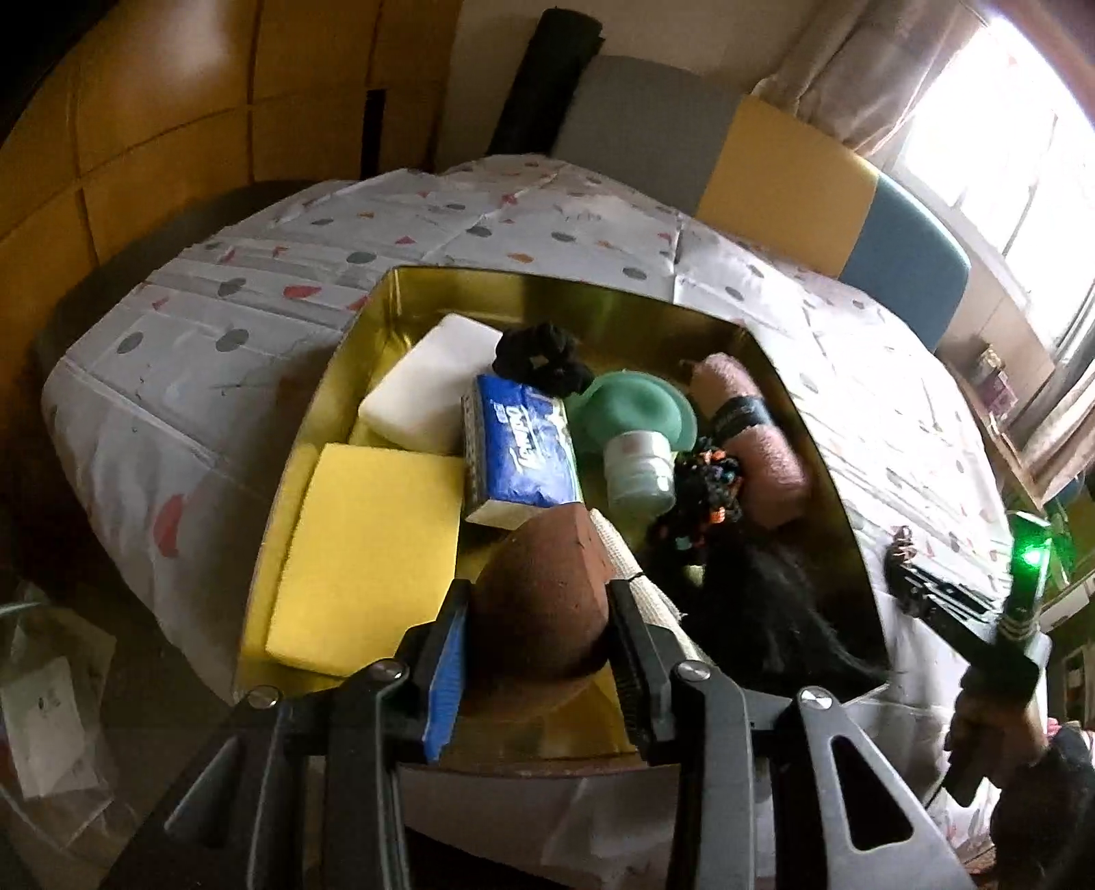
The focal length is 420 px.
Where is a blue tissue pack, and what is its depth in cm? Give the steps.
Location: (519, 452)
Edges: (465, 452), (573, 450)
Apparent size = sqrt((573 - 465)^2 + (452 - 450)^2) = 108 px
True size ≈ 5.2 cm
Distance from the camera = focal length * true size / apparent size = 420 * 5.2 / 108 = 20.2 cm
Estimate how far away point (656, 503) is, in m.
0.199
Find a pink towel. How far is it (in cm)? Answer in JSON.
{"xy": [777, 483], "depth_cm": 21.3}
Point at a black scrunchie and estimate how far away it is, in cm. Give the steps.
Location: (538, 357)
Edges: (500, 340), (593, 375)
Apparent size = sqrt((593 - 500)^2 + (375 - 340)^2) = 99 px
True size ≈ 5.5 cm
Distance from the camera = focal length * true size / apparent size = 420 * 5.5 / 99 = 23.3 cm
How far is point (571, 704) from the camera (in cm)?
16.2
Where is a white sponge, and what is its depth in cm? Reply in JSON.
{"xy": [412, 406], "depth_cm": 21.5}
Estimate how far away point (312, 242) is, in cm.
35.4
